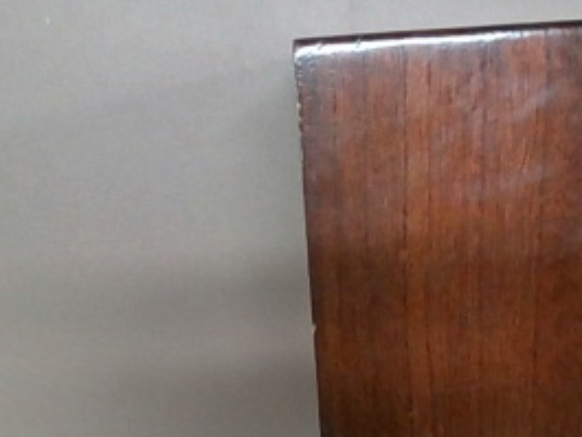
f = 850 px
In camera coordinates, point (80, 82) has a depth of 53.1 centimeters.
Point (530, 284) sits 33.2 centimeters from the camera.
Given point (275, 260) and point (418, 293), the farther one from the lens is point (275, 260).
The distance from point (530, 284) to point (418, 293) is 4.4 centimeters.
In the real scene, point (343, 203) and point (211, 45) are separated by 23.2 centimeters, point to point.
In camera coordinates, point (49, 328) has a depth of 55.7 centimeters.
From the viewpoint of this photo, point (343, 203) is 32.9 centimeters away.
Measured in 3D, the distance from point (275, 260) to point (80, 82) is 16.6 centimeters.
